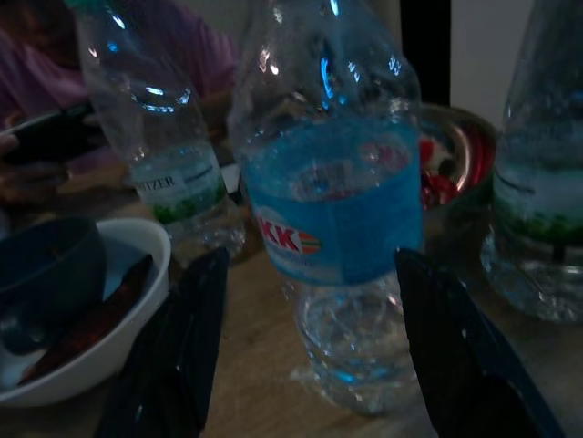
<question>How far back from the lens is the blue-labelled bottle seen at (332, 210)? A rough figure will do.</question>
<answer>about 12 cm</answer>
<question>Estimate, in the real 3D scene, the distance from the blue-labelled bottle seen at (332, 210) to point (250, 405). A rough figure will do.</question>
<answer>about 14 cm</answer>
<question>Which is closest to the camera between point (169, 391) and point (250, 394)?</question>
<answer>point (169, 391)</answer>
<question>Tell me: point (533, 223) or point (250, 405), which is nearer the camera?</question>
<answer>point (533, 223)</answer>
<question>please estimate depth for point (128, 146)
A rough figure will do.</question>
<answer>about 26 cm</answer>
<question>Can you tell me which is farther away, point (175, 355) or point (559, 277)?</question>
<answer>point (559, 277)</answer>
